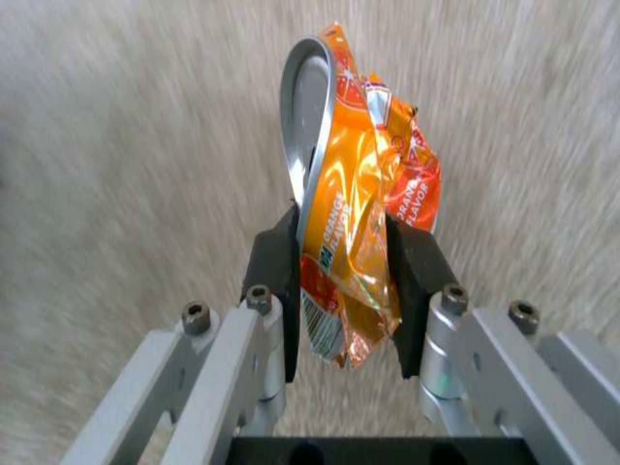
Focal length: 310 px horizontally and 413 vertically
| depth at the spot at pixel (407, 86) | 0.17 meters. |
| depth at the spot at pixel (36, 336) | 0.18 meters. |
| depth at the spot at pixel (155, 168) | 0.18 meters. |
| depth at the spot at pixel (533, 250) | 0.14 meters. |
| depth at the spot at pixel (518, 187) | 0.15 meters. |
